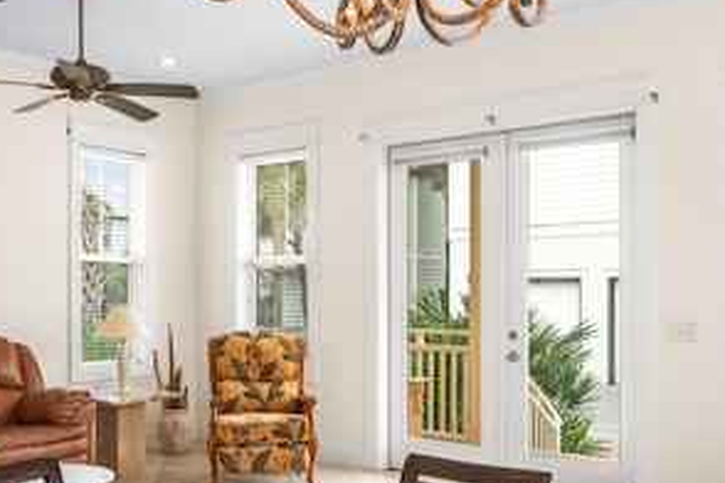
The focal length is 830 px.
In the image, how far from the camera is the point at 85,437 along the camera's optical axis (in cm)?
486

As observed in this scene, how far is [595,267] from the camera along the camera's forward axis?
5107 millimetres

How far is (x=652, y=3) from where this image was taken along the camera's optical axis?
15.9 ft

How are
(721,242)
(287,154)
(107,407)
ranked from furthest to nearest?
1. (287,154)
2. (107,407)
3. (721,242)

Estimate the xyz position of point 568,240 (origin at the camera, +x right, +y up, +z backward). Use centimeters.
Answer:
(123, 0, -519)

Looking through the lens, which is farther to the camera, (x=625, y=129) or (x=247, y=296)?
(x=247, y=296)

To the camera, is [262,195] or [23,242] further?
[262,195]

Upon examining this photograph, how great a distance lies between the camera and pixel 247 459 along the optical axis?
4966 mm

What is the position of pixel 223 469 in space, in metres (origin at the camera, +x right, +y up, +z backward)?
(-0.86, -1.41, -4.98)

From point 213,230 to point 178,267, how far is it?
425 mm

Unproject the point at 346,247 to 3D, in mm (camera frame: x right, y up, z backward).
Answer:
(-131, -54, -6061)

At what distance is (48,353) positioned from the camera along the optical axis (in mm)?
5825

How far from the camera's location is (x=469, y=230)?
18.3ft

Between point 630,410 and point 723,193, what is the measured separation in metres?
1.31

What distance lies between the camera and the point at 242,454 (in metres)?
4.96

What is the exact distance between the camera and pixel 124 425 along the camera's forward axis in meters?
5.47

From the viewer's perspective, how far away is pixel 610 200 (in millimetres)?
5081

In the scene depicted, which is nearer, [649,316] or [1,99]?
[649,316]

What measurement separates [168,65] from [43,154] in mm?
1119

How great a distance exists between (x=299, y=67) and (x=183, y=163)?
1.42m

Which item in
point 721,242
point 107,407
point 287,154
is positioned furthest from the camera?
point 287,154

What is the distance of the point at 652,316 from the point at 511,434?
3.78 ft

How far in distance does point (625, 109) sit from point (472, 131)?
0.96m
